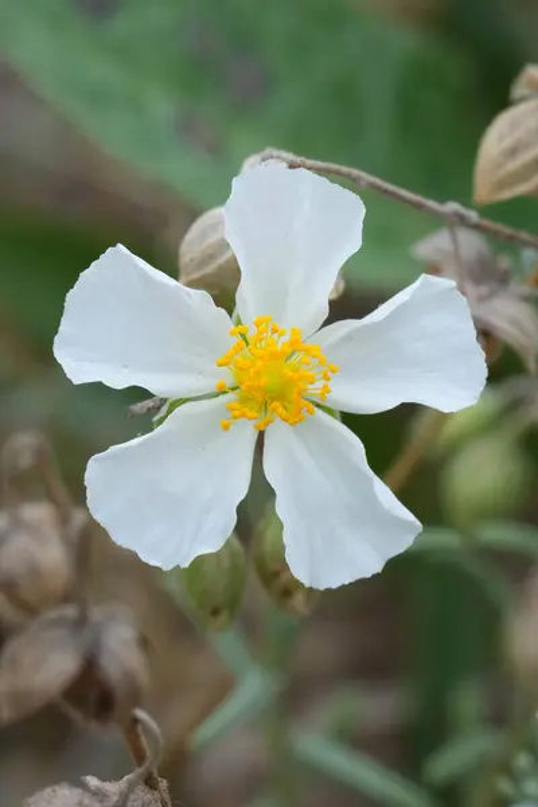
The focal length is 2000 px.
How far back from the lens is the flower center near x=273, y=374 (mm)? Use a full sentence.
The z-distance from the camera to the flower center near x=273, y=374 is 120 millimeters.
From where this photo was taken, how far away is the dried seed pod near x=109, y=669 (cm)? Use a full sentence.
Seen from the camera, the dried seed pod near x=109, y=669 lies at a depth of 13 centimeters.
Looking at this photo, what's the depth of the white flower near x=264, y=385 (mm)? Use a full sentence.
In this image, the depth of the white flower near x=264, y=385 is roughly 119 millimeters.
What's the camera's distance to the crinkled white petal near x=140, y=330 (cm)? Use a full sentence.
The distance between the lens and the crinkled white petal near x=140, y=330 is 12 centimeters.
